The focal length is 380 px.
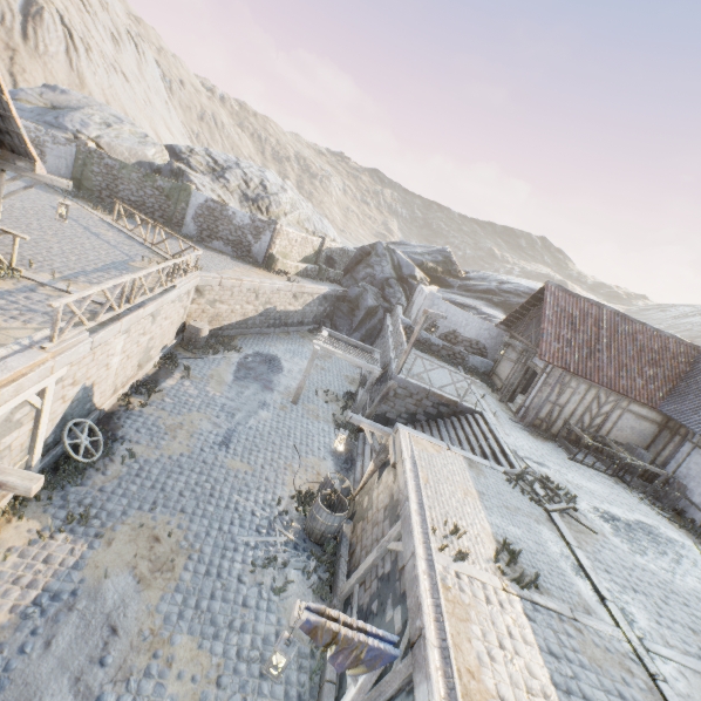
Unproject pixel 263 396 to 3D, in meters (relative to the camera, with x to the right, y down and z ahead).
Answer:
(-3.86, 2.01, 16.41)

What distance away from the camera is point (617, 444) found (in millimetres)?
15843

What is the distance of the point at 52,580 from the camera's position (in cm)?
699

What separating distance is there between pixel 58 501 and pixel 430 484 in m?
8.61

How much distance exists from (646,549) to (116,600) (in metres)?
13.2

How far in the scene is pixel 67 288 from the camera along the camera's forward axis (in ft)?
34.2

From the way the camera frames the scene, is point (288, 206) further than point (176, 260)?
Yes

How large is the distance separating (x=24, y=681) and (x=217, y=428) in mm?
7799

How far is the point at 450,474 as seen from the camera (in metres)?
10.1

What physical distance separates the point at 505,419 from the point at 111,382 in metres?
15.1

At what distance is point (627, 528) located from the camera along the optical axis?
1146cm

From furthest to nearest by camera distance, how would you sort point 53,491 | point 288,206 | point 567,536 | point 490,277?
point 490,277
point 288,206
point 567,536
point 53,491

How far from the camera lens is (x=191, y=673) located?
6.64 meters

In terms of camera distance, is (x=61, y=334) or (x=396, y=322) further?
(x=396, y=322)

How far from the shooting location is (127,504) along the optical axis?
9.03 meters

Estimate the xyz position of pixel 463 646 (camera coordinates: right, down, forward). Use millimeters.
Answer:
(1625, 4269, 5541)

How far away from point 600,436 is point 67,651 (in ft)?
59.6

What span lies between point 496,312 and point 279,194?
71.3ft

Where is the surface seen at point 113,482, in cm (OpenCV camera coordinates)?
(-604, 333, 942)

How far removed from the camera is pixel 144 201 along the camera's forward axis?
926 inches

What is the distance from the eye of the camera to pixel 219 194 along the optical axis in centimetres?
2744

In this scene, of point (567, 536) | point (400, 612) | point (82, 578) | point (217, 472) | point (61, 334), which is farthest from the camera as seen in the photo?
point (217, 472)

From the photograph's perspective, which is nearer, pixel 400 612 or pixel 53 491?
pixel 400 612
